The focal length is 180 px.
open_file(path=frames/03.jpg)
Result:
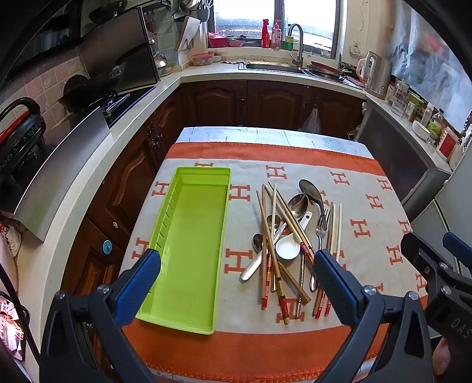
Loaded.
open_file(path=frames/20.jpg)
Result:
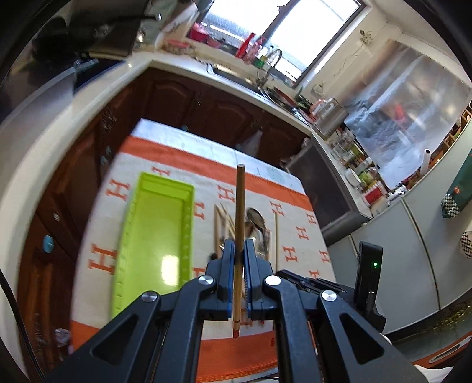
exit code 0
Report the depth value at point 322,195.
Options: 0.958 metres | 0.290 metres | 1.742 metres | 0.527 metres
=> 0.958 metres
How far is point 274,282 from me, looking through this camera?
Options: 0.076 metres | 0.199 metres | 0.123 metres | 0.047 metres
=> 0.076 metres
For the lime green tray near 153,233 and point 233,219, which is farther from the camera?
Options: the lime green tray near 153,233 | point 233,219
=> point 233,219
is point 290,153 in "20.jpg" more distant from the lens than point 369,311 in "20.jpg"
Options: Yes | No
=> Yes
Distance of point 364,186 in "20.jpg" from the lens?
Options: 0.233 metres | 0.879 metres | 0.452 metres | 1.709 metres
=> 0.879 metres
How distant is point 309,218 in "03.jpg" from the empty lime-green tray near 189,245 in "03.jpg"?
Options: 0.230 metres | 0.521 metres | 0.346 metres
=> 0.230 metres
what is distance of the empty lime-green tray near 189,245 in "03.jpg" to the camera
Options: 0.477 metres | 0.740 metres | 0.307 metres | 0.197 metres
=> 0.307 metres
